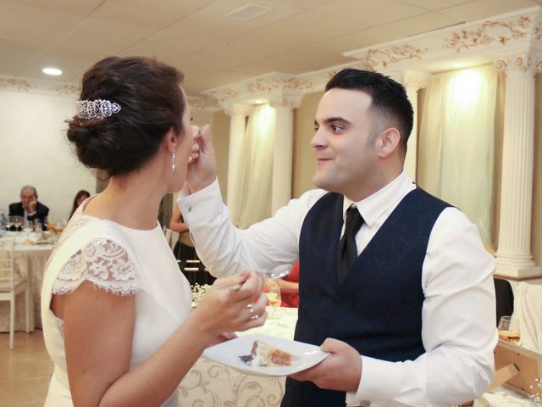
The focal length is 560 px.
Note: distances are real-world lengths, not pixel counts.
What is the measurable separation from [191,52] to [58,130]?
13.5ft

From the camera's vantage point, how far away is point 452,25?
5.34 metres

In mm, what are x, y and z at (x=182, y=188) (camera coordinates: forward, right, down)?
(1701, -270, -45)

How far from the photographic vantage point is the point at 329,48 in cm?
638

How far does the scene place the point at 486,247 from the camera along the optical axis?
552 centimetres

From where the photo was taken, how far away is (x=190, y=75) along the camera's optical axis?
829cm

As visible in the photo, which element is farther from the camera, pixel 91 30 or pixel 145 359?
pixel 91 30

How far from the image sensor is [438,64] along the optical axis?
586 centimetres

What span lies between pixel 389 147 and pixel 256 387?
1245 millimetres

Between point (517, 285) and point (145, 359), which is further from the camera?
point (517, 285)

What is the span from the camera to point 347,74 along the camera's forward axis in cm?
165

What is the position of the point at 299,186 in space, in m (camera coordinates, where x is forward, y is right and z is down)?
(8.58, 0.44, -0.27)

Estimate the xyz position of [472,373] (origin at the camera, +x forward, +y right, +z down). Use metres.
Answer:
(1.34, 0.49, 0.41)

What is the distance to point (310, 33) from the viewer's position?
573 cm

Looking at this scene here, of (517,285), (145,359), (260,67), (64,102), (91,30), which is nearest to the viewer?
(145,359)

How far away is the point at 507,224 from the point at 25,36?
5.60m

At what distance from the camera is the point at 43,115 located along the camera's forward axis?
9734 millimetres

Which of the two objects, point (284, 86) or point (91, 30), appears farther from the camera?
point (284, 86)

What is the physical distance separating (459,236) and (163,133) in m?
0.78

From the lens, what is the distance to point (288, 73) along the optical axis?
791cm

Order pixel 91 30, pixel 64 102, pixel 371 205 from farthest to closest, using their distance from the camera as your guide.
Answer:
pixel 64 102
pixel 91 30
pixel 371 205

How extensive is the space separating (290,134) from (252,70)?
117 cm

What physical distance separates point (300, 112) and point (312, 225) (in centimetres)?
691
